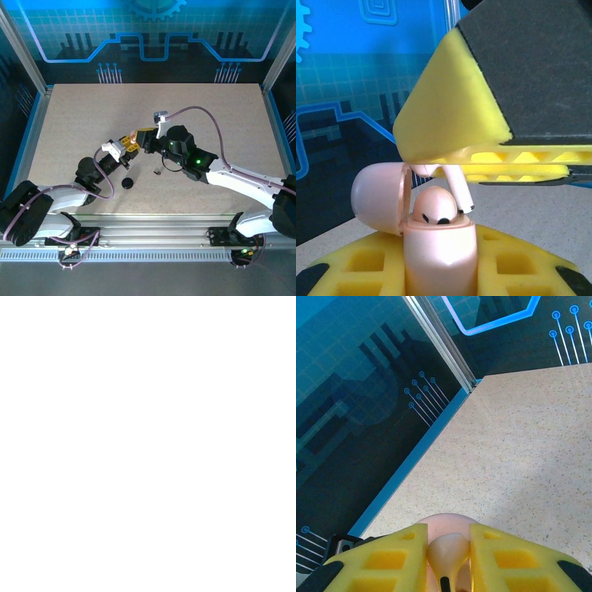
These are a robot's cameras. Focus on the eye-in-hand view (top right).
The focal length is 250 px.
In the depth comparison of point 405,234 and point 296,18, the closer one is point 405,234.
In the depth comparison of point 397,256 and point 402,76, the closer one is point 397,256.
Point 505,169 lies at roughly 91 millimetres from the camera.
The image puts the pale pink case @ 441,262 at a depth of 58 millimetres.
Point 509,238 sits 74 millimetres from the camera.
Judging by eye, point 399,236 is 75 millimetres from the camera.
